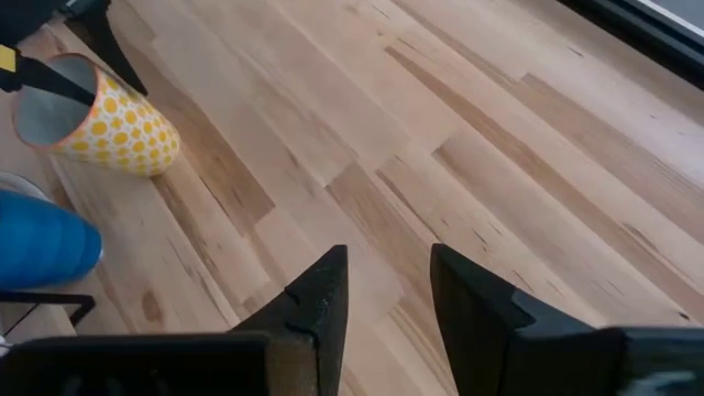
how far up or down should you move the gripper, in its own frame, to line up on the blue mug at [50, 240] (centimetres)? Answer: down: 8.5
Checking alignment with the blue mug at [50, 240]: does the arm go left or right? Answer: left
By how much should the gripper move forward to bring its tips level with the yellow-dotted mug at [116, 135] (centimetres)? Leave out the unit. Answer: 20.3
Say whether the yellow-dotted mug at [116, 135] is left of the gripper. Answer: Yes
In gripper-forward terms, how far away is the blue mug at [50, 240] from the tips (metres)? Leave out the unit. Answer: 0.177
